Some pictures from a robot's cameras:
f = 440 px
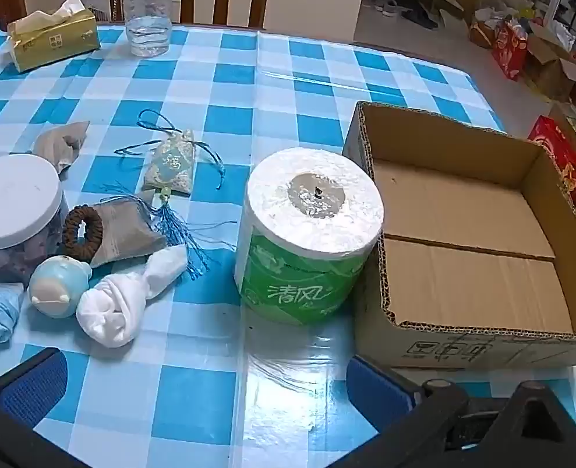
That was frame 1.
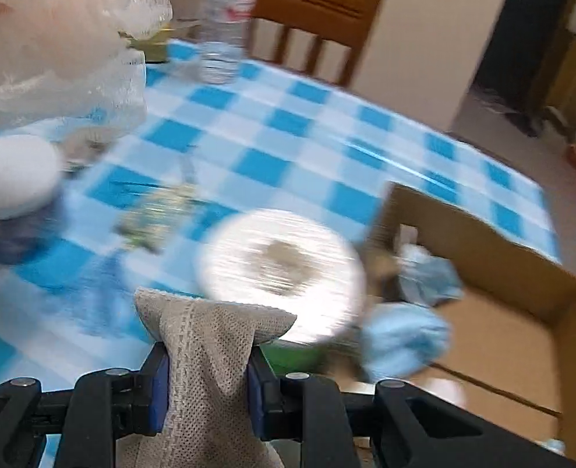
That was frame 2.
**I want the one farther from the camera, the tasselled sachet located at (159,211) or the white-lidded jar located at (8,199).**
It would be the tasselled sachet.

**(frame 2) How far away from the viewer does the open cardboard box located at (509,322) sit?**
The depth is 0.397 m.

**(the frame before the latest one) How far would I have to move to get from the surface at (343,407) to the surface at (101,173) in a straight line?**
The distance is about 0.318 m.

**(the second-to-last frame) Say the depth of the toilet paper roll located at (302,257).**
The depth is 0.271 m.

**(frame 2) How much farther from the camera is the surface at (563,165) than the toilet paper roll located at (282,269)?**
By about 2.477 m.

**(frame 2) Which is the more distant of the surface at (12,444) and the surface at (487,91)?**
I think the surface at (487,91).

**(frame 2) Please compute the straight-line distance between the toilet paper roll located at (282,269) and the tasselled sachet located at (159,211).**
Just about 0.183 m.

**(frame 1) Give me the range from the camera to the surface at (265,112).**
About 0.517 m from the camera.

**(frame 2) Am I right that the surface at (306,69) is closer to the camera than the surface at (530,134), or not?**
Yes.

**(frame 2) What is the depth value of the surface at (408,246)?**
Roughly 0.357 m from the viewpoint.

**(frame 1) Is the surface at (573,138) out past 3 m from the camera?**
No.

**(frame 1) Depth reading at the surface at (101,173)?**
I'd estimate 0.408 m.

